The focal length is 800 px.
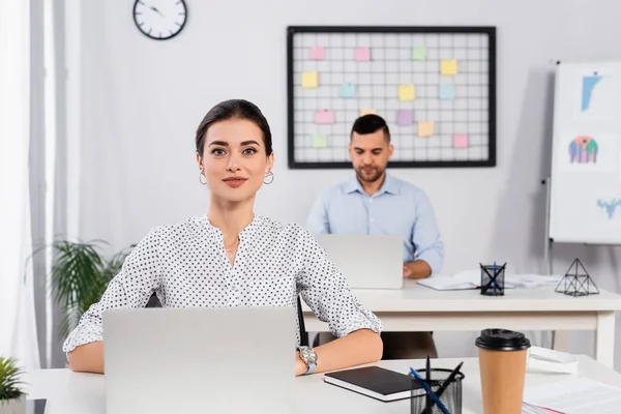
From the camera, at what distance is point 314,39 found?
4098 mm

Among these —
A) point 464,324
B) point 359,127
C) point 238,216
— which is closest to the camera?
point 238,216

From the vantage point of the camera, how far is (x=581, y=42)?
13.8 ft

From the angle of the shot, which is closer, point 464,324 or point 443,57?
point 464,324

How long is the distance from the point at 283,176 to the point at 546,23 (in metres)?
1.60

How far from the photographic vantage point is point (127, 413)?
1279 mm

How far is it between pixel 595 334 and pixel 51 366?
2523mm

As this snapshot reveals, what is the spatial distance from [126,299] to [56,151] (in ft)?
7.97

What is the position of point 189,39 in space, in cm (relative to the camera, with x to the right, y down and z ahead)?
(-61, -84, 405)

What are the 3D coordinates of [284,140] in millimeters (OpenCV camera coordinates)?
(-135, -342, 4125)

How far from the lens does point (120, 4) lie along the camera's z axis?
401 cm

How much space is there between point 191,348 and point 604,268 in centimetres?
350

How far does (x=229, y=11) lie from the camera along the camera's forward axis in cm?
407

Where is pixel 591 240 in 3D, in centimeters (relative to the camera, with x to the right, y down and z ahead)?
(138, 17, 396)

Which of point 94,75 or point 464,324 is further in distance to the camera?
point 94,75

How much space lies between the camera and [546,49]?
13.8ft

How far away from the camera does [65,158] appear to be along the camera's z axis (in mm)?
3961

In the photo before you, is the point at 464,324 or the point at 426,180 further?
the point at 426,180

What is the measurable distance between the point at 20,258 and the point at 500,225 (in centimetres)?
239

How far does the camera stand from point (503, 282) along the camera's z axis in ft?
8.97

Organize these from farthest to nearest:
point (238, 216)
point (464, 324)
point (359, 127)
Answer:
point (359, 127)
point (464, 324)
point (238, 216)

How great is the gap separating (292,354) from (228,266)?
50 centimetres

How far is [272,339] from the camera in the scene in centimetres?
125
